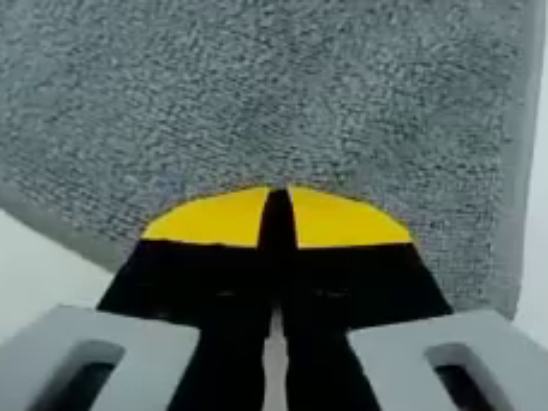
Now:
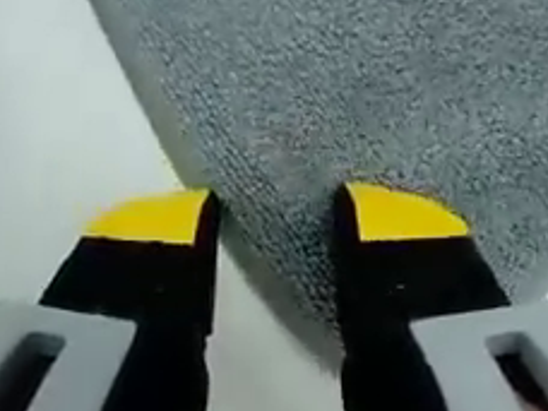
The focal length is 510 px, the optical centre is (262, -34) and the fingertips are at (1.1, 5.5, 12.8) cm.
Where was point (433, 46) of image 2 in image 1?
[290, 38]
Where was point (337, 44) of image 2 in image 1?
[202, 89]
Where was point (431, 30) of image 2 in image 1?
[279, 25]
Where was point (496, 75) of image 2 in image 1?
[362, 27]
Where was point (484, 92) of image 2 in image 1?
[361, 48]
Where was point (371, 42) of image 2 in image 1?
[232, 68]
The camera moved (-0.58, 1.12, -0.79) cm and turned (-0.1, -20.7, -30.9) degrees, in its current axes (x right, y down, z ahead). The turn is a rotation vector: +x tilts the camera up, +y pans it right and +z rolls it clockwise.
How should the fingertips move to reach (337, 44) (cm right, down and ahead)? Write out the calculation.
Match in image 1: (202, 89)
Lens distortion: small
Corrected for the turn = (202, 89) rotated by (0.1, 20.7, 30.9) degrees = (324, 89)
Parallax in y = 89 − 44 = 45 px
Pixels from centre = 89 − (-34) = 123 px
Depth = (focal length × move down − pixels from centre × move ahead) / parallax = (510 × 1.12 − 123 × (-0.79)) / 45 = (571.2 − (-97.17)) / 45 = 668.37 / 45 = 14.9 cm
Right of the camera = (x − centre x) × depth / focal length = (337 − 262) × 14.9 / 510 = 2.2 cm
Down from the camera = (y − centre y) × depth / focal length = (44 − (-34)) × 14.9 / 510 = 2.3 cm
From the fingertips = (right, down, depth) − fingertips = (2.2, 2.3, 14.9) − (1.1, 5.5, 12.8) = (1.1, -3.2, 2.1) cm
Is that point where the fingertips would close? no
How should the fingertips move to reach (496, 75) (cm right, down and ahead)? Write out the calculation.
Match in image 1: (362, 27)
Lens distortion: too large to triangulate
Depth by eye ≈ 13.8 cm
Right of the camera ≈ 7.0 cm
Down from the camera ≈ 3.3 cm
From the fingertips = (right, down, depth) − fingertips = (7.0, 3.3, 13.8) − (1.1, 5.5, 12.8) = (5.9, -2.2, 1.0) cm
Is that point where the fingertips would close? no
